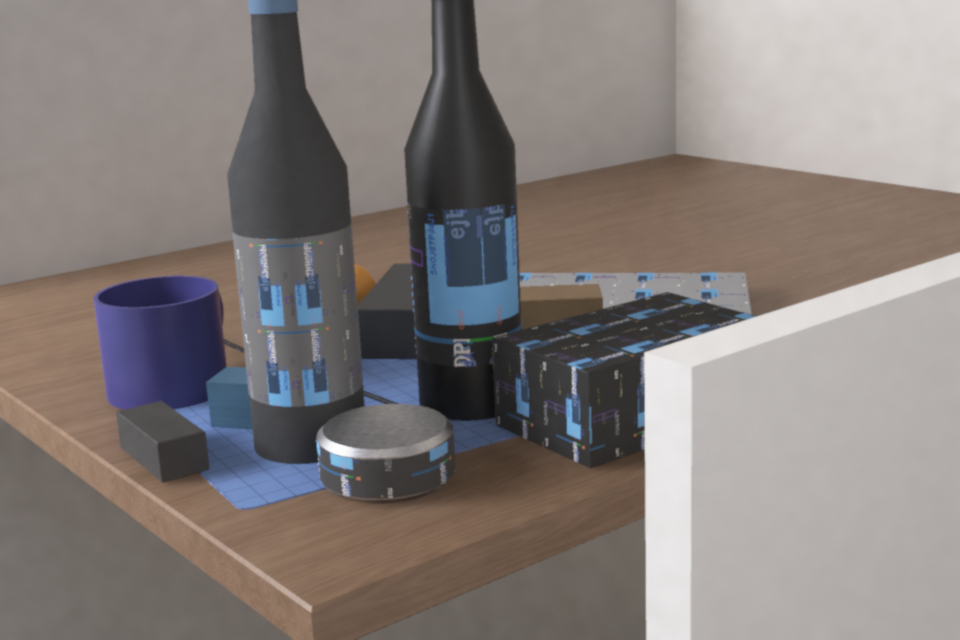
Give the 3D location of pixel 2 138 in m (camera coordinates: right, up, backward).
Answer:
(-0.481, 0.183, -1.302)

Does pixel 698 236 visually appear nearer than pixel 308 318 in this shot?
No

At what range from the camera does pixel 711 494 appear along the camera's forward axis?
0.412 metres

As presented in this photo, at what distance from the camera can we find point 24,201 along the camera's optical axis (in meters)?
1.329

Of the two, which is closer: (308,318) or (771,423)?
(771,423)

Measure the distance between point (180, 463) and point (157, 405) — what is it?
0.070 meters

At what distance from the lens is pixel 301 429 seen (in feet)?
2.733

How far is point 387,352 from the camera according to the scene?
3.406 feet

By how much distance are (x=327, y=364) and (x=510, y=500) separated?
149 mm

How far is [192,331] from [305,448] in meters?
0.162

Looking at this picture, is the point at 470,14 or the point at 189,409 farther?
the point at 189,409

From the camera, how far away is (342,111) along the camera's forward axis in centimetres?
154.4

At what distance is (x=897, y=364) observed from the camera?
1.520ft

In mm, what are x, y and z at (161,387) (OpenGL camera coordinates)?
(-232, -49, -942)

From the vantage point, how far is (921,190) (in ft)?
5.208

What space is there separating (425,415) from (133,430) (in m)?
0.195

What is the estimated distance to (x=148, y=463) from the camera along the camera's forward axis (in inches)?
32.85
